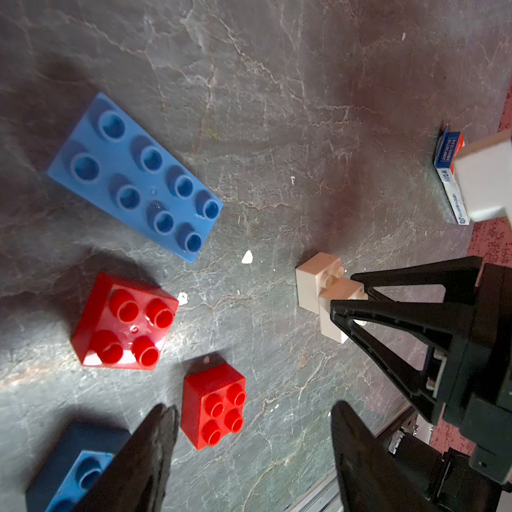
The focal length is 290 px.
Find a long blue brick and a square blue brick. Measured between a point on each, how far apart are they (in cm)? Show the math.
Long blue brick: pixel (135, 177), depth ≈ 10.9 cm
Square blue brick: pixel (79, 470), depth ≈ 11.5 cm
Offset in the image plane ≈ 11.1 cm
Depth offset = 11.5 - 10.9 = 0.6 cm
Straight-line distance = √(offset in the image plane² + depth offset²) = √(11.1² + 0.6²) = 11.1 cm
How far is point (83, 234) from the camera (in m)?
0.118
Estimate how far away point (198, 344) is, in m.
0.169
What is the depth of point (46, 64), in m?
0.100
